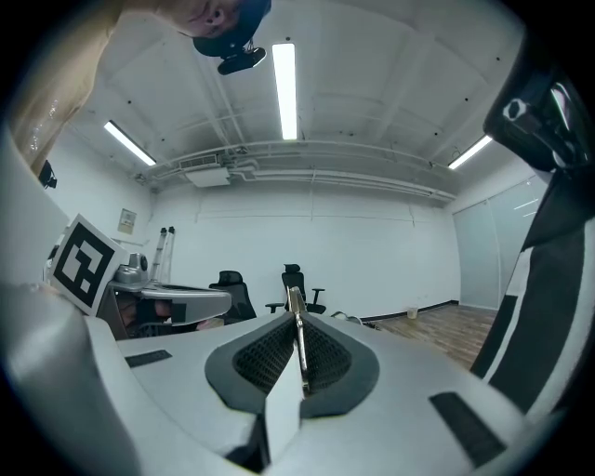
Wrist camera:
distant one of the point at column 249, row 212, the point at column 206, row 306: point at column 249, row 212
depth at the point at column 211, row 272 (m): 2.46
the point at column 211, row 272 to the point at column 243, row 245 straight line (m): 0.84
the point at column 249, row 212 to the point at column 206, row 306 straight line (m): 2.76
measured depth of the point at column 373, row 247 (m): 2.60
distance camera to the point at column 231, row 241 (m): 2.57
the point at column 243, row 245 depth (from camera) (m): 2.56
the point at column 191, row 148 camera depth (m): 2.20
